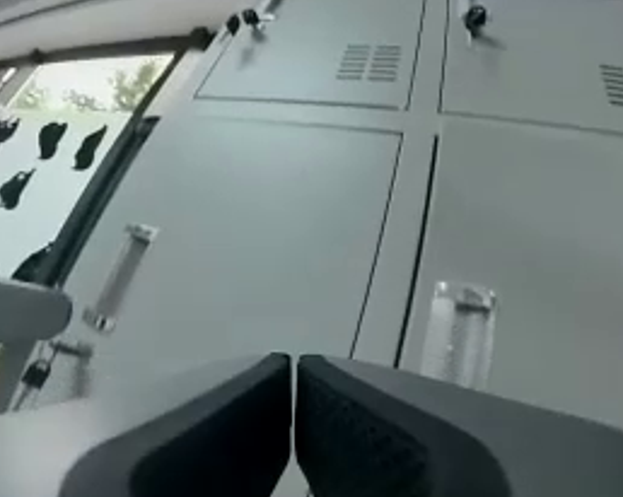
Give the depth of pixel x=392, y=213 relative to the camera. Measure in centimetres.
Around 28.9 cm

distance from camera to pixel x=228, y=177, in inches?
Around 13.3 in

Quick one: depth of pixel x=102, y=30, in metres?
Around 1.758 m

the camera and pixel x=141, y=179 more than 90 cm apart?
No

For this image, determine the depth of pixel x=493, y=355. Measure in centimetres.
Around 23.0 cm

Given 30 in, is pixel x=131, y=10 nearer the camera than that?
No

